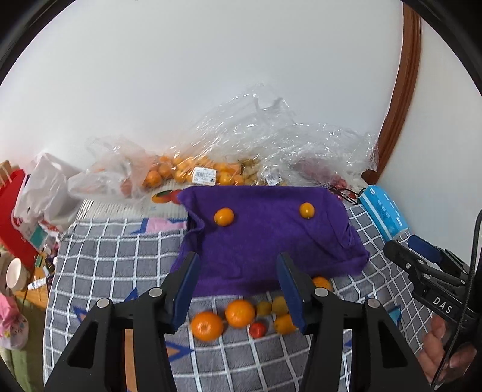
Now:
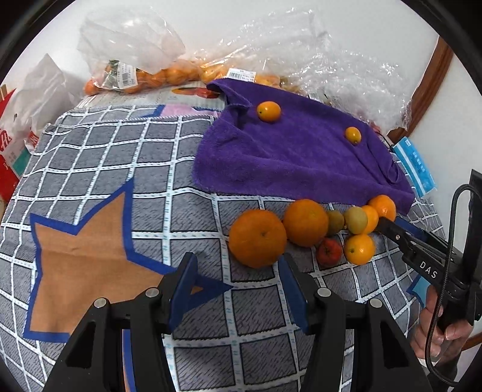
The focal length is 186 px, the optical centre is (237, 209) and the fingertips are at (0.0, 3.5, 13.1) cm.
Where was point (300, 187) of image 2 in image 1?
[238, 289]
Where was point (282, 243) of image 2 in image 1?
[219, 330]
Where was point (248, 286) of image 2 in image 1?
[205, 349]
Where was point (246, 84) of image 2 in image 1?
[207, 191]
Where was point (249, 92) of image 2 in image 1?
[209, 199]
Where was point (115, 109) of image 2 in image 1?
[112, 223]
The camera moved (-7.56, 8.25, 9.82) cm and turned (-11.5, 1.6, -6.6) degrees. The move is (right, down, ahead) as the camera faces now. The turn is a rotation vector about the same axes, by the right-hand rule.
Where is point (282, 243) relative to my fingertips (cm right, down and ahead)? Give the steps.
Same point in image 1: (219, 330)
Lens distortion: too large to triangulate
Depth by eye: about 12.4 cm
Right of the camera = (x - centre x) * depth / focal length = (282 - 237) * 12.4 / 186 = 3.0 cm
Down from the camera = (y - centre y) * depth / focal length = (243 - 209) * 12.4 / 186 = 2.3 cm
From the fingertips = (right, down, depth) - fingertips = (3.0, 2.3, 12.4) - (0.0, 3.5, 13.1) = (3.0, -1.2, -0.7) cm
If I closed now, would that point be between the fingertips? maybe
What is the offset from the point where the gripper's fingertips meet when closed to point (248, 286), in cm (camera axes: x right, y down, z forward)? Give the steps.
Same point in image 1: (205, 349)
Lens distortion: too large to triangulate
Depth by eye: about 12.2 cm
Right of the camera: about 0.7 cm
Down from the camera: about 5.4 cm
From the fingertips = (right, down, depth) - fingertips = (0.7, 5.4, 12.2) - (0.0, 3.5, 13.1) = (0.7, 1.9, -0.9) cm
If I closed now, would that point be between the fingertips? maybe
